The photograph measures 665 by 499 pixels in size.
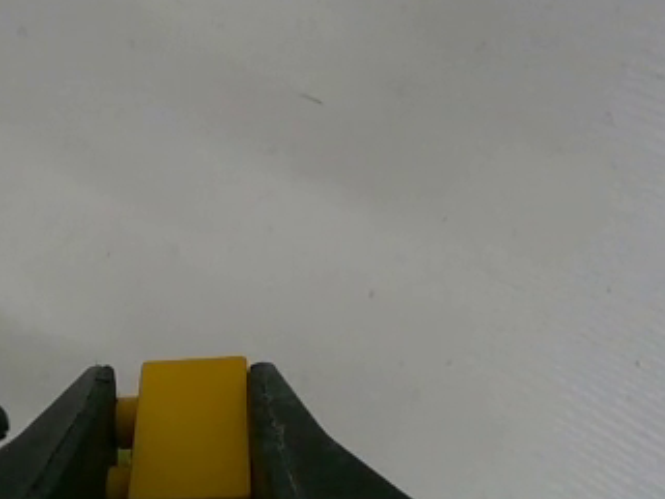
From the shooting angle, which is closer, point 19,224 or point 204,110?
point 204,110

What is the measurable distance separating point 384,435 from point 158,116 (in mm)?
164

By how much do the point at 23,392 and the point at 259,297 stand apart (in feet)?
0.430

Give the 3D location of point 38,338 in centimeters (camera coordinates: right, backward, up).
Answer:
(-13.9, -37.1, -4.2)

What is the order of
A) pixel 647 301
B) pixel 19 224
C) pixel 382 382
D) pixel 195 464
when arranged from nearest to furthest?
1. pixel 195 464
2. pixel 647 301
3. pixel 382 382
4. pixel 19 224

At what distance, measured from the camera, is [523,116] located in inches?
12.19

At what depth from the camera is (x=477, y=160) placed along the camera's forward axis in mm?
315

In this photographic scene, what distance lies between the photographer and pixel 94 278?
14.27 inches

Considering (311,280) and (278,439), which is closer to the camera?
(278,439)

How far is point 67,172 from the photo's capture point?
36.6 cm

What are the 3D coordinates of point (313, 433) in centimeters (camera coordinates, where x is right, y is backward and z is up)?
(-0.3, -10.7, -2.4)

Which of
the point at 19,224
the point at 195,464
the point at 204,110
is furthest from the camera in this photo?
the point at 19,224

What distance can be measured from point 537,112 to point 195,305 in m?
0.155

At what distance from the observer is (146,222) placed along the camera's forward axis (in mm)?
355

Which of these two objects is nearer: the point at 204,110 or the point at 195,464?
the point at 195,464

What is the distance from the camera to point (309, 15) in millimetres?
333

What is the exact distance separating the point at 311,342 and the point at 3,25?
0.212m

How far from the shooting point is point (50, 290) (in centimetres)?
36.9

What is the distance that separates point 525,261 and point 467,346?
0.038 metres

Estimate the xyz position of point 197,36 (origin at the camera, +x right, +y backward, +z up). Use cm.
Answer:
(-5.8, -34.7, 9.1)

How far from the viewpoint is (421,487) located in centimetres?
32.0

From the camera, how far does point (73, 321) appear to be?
0.366 m

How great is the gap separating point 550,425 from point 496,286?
0.175 ft
